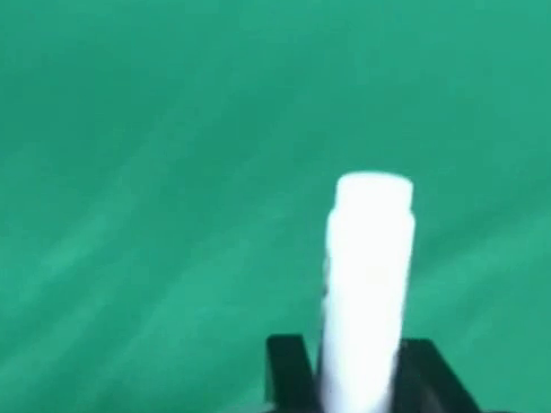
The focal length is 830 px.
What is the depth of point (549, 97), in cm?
33.3
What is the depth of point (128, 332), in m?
0.291
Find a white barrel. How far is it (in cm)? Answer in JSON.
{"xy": [367, 295], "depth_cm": 15.1}
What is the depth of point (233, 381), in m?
0.288
